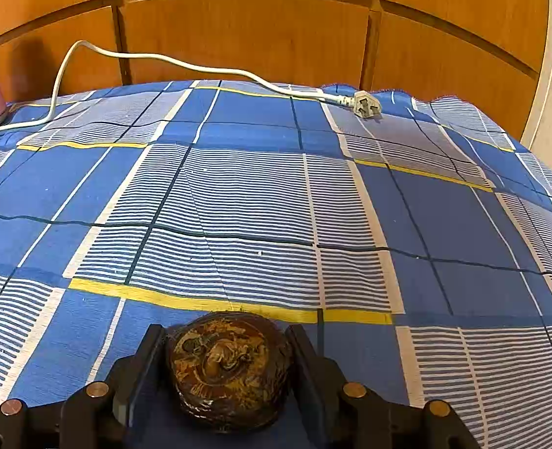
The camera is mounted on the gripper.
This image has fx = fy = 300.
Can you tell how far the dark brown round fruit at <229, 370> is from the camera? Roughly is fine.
around 9 centimetres
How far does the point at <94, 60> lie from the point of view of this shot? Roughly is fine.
around 38 centimetres
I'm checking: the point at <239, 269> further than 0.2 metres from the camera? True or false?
false
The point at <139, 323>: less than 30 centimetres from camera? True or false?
true
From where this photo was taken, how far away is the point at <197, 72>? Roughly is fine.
around 40 centimetres
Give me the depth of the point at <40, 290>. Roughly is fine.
around 12 centimetres
